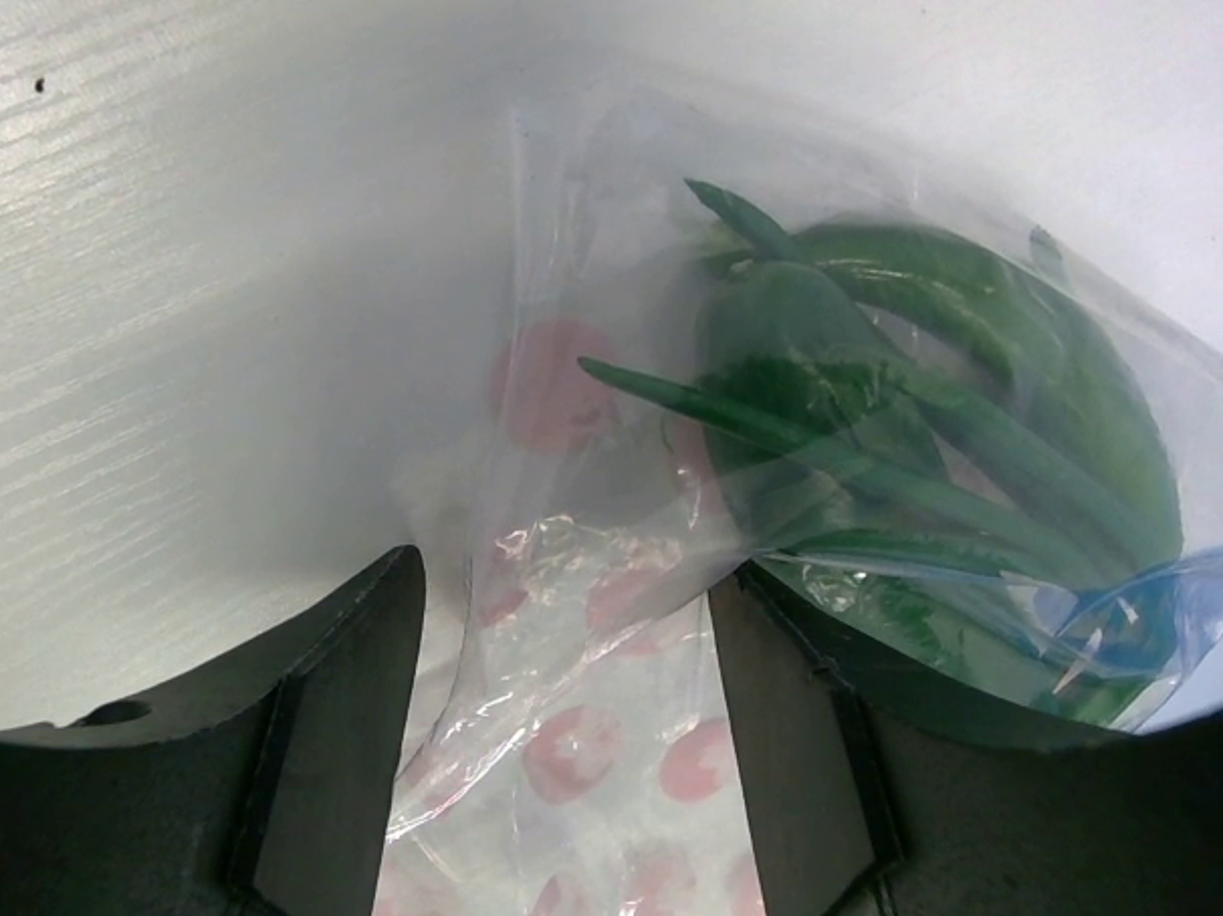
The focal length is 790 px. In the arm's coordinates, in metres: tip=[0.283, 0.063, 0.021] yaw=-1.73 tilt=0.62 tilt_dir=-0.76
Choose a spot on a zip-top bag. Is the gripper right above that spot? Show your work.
Zip-top bag: at (598, 646)
Going straight down, the gripper lands at: (570, 573)
Offset right in the image ≈ 0.006 m
Offset up in the image ≈ -0.016 m
Image right, in the arm's axes = (cos(yaw), sin(yaw)) = (cos(-1.73), sin(-1.73)) = (-0.159, -0.987)
Image up, in the arm's axes = (-sin(yaw), cos(yaw)) = (0.987, -0.159)
Move = offset right · image right + offset up · image up = 0.006 · (-0.159, -0.987) + (-0.016) · (0.987, -0.159) = (-0.017, -0.003) m
Goal = tip + move = (0.283, 0.063) + (-0.017, -0.003) = (0.266, 0.060) m
Distance to move = √((-0.017)² + (-0.003)²) = 0.017 m
Lined up (within 0.02 m)? 0.017 < 0.02, so yes
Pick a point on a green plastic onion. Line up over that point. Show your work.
Green plastic onion: at (941, 442)
Going straight down, the gripper lands at: (570, 573)
Offset right in the image ≈ 0.074 m
Offset up in the image ≈ 0.022 m
Image right, in the arm's axes = (cos(yaw), sin(yaw)) = (cos(-1.73), sin(-1.73)) = (-0.159, -0.987)
Image up, in the arm's axes = (-sin(yaw), cos(yaw)) = (0.987, -0.159)
Move = offset right · image right + offset up · image up = 0.074 · (-0.159, -0.987) + 0.022 · (0.987, -0.159) = (0.010, -0.077) m
Goal = tip + move = (0.283, 0.063) + (0.010, -0.077) = (0.293, -0.014) m
Distance to move = √(0.010² + (-0.077)²) = 0.078 m
Already lined up (within 0.02 m)? 0.078 ≥ 0.02, so no
